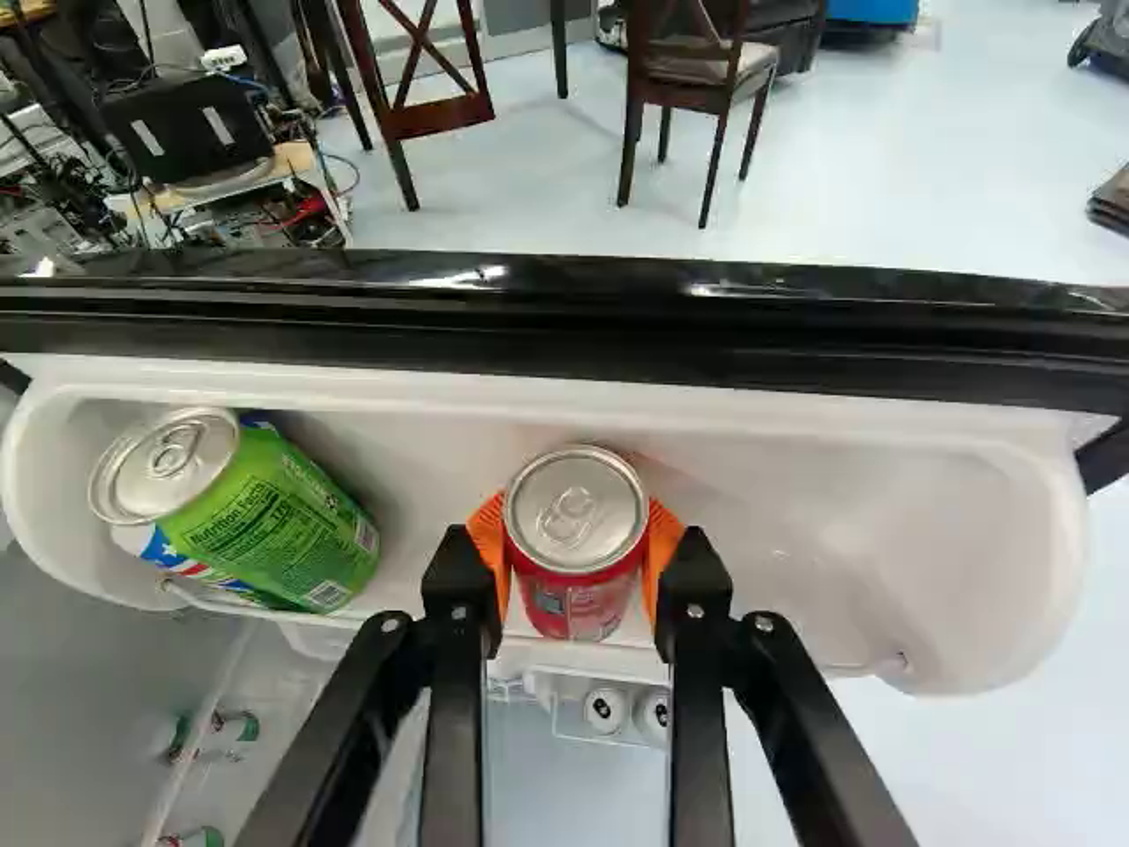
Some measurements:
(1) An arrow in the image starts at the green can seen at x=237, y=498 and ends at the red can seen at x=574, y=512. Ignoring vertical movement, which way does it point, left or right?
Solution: right
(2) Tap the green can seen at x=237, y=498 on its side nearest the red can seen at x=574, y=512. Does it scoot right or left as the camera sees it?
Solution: left
